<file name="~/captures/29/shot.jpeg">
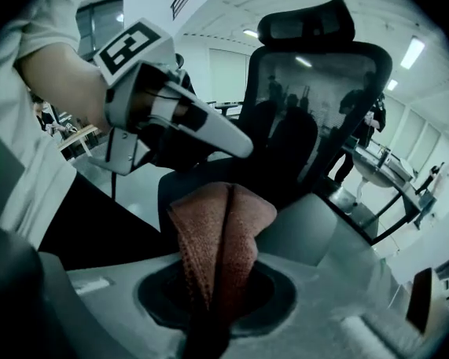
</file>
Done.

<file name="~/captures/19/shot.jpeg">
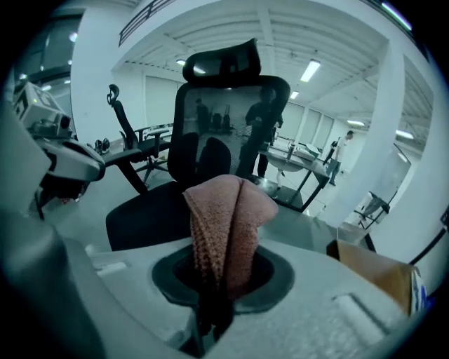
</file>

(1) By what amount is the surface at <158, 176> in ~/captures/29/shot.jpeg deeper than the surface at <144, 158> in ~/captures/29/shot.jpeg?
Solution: Approximately 1230 millimetres.
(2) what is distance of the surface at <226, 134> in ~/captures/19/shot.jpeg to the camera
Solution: Approximately 356 millimetres.
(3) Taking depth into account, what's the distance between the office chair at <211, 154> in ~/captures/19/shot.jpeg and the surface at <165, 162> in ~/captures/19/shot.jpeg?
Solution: Approximately 1448 millimetres.
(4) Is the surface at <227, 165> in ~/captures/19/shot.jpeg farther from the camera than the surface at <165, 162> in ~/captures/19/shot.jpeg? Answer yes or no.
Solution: No.
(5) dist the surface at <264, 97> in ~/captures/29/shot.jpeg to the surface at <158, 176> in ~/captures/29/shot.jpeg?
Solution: Approximately 1360 millimetres.
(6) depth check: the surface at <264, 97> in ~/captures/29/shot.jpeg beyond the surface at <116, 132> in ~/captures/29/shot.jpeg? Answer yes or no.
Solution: Yes.
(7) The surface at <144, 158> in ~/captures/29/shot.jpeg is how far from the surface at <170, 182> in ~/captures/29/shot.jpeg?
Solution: Approximately 435 millimetres.
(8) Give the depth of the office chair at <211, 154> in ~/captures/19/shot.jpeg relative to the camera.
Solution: Approximately 401 millimetres.
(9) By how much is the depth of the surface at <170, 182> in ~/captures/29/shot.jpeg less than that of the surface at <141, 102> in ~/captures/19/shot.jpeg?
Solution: 1990 millimetres.
